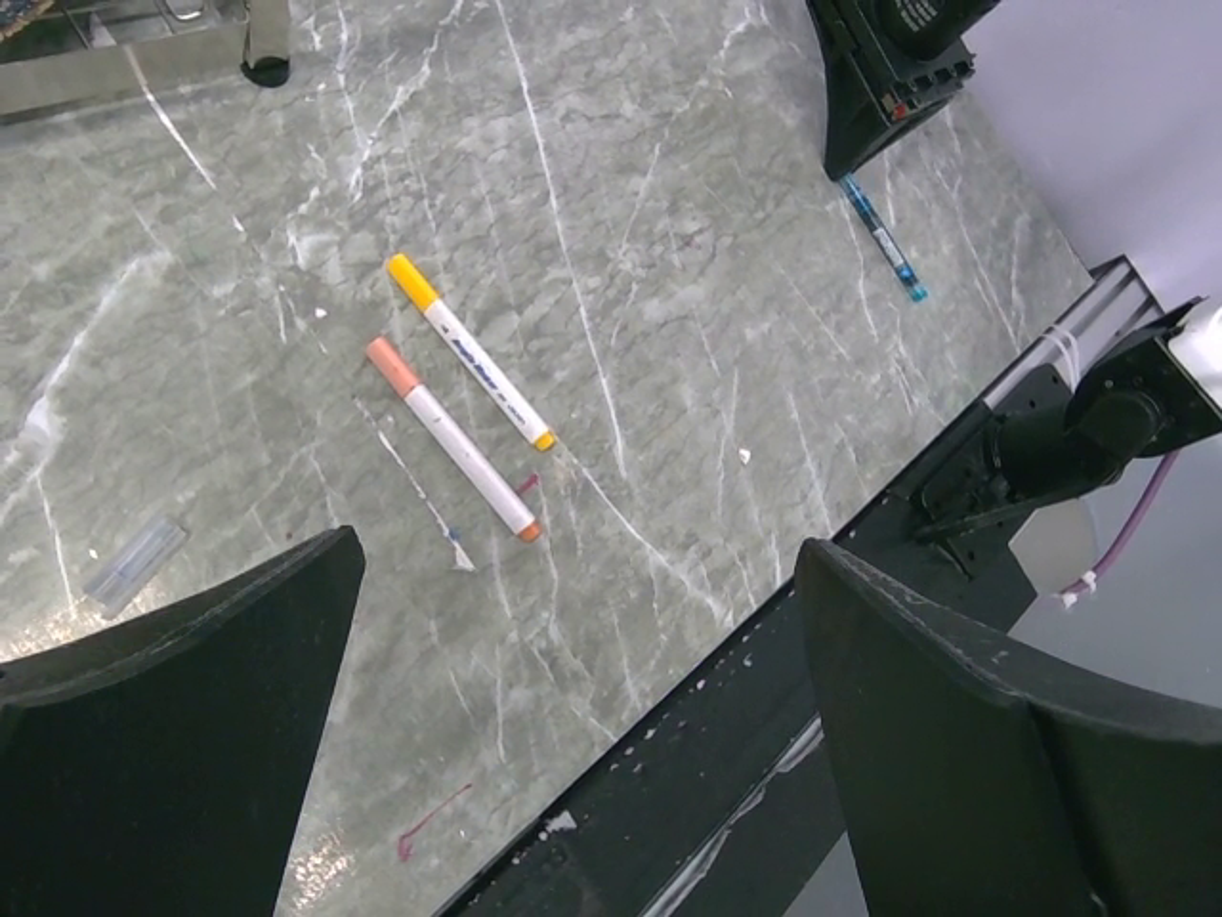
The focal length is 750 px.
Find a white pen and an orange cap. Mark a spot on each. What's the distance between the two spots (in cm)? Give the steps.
White pen: pixel (409, 277), depth: about 37.5 cm
Orange cap: pixel (379, 352), depth: about 36.0 cm
Offset in the image plane: about 4.1 cm
Depth offset = 37.5 - 36.0 = 1.5 cm
Straight-line distance = sqrt(offset in the image plane^2 + depth offset^2) = sqrt(4.1^2 + 1.5^2) = 4.4 cm
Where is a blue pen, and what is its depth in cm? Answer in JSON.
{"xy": [850, 186], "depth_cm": 54.2}
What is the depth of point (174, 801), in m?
0.09
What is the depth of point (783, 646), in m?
0.42
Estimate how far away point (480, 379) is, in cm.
38.2
